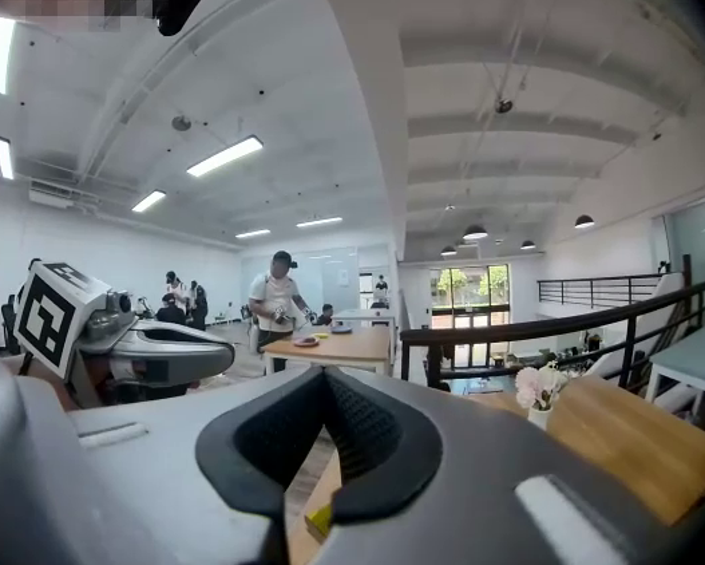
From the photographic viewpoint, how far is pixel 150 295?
3489 millimetres

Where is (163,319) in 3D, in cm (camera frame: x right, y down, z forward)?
(-243.6, 55.0, 197.7)

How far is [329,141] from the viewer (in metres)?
2.96

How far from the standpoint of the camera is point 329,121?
2.49 m

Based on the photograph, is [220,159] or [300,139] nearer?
[220,159]

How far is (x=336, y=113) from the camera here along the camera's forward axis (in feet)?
7.70

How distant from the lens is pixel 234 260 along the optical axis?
591.4 cm

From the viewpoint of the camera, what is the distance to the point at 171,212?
3775 mm

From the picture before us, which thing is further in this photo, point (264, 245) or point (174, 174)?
point (264, 245)

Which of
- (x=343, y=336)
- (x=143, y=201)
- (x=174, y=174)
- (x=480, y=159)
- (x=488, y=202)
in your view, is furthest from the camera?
(x=488, y=202)

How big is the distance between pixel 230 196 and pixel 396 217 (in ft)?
13.85

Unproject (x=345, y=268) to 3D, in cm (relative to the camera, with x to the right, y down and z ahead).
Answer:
(-19.1, -40.5, 587.7)

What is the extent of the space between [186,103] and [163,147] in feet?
3.99

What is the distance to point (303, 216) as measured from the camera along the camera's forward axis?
5.91 m

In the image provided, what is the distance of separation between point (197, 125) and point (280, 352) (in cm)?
338.0

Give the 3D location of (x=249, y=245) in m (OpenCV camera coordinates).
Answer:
(-3.264, -1.144, 5.816)

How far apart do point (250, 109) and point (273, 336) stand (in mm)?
3030

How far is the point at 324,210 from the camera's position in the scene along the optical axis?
5.76 meters

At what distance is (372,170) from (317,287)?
3481mm

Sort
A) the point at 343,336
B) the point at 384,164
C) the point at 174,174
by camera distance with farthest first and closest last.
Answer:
the point at 174,174, the point at 343,336, the point at 384,164

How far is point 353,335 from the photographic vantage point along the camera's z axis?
80.04 inches

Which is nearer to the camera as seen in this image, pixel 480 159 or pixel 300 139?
pixel 300 139

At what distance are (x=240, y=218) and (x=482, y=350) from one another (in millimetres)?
10249
